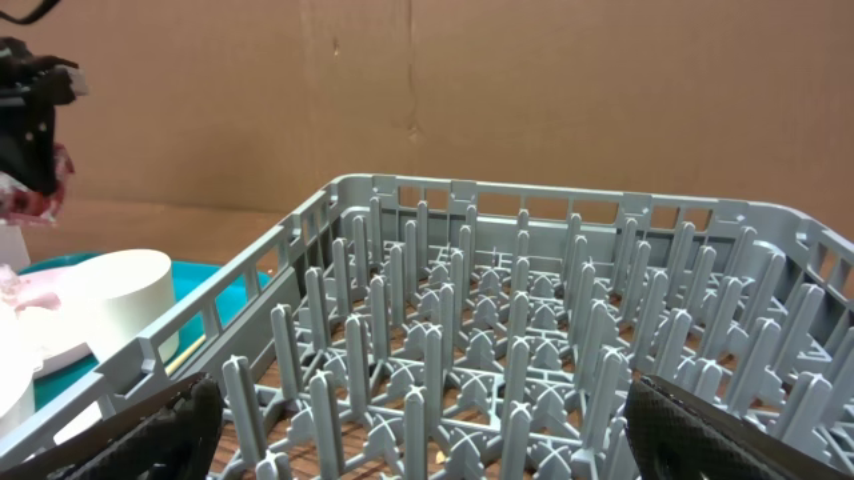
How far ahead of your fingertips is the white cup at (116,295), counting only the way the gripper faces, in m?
Roughly 0.187 m
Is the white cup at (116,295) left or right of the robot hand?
Left
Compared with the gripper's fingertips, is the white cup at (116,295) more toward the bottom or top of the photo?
Top
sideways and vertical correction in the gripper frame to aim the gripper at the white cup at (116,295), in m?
Left: 0.219 m, then down: 0.093 m
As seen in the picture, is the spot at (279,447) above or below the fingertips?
Below
